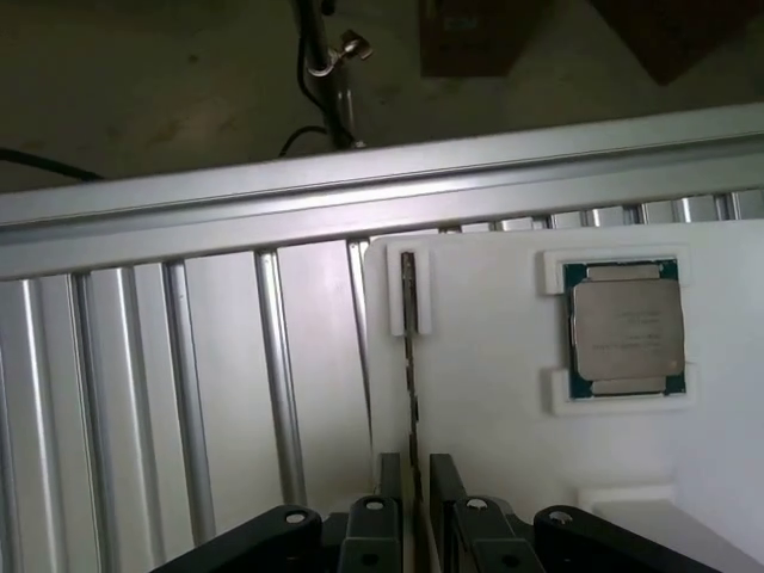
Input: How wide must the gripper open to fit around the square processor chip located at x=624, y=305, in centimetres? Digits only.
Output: 4.4
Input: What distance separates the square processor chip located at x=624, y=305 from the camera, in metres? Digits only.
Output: 0.179
